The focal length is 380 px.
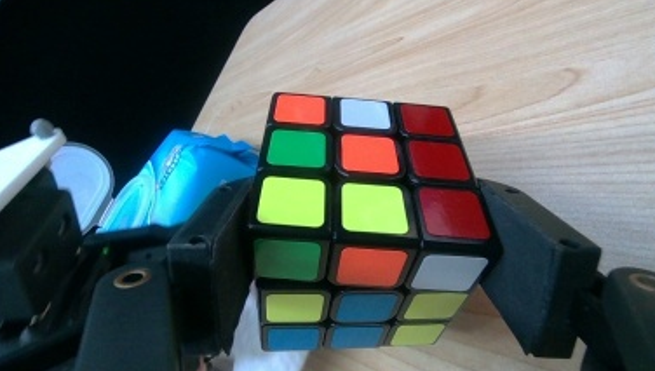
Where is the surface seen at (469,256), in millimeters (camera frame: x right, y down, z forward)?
(30, 15, 79)

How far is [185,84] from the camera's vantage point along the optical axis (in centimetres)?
107.9

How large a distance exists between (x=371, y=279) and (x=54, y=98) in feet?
3.484

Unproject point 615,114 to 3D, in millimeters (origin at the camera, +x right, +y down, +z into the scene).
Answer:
(101, -25, 132)

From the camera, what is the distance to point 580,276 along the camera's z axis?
64 millimetres

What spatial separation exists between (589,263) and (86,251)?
0.177 metres

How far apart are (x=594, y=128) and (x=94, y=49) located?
1091 mm

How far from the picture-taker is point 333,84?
0.301 metres

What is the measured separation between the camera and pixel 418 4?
26.1 centimetres

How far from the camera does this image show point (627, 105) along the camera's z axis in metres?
0.130

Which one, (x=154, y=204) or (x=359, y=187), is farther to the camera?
(x=154, y=204)

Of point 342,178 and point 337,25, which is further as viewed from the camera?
point 337,25

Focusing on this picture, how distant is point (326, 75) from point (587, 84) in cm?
20.6

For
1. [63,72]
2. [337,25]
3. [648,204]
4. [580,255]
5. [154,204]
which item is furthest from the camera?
[63,72]

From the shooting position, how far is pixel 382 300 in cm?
8.8

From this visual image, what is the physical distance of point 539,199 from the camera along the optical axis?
0.138 metres

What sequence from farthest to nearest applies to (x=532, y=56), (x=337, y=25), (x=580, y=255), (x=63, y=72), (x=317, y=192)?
(x=63, y=72)
(x=337, y=25)
(x=532, y=56)
(x=317, y=192)
(x=580, y=255)

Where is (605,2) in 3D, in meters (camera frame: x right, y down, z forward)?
(0.114, -0.075, 0.155)

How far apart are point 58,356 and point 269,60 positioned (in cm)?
38.9

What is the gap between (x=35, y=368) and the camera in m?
0.123

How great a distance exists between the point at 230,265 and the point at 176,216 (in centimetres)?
20.8

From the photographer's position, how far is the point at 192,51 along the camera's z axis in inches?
42.82

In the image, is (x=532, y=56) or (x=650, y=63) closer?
(x=650, y=63)
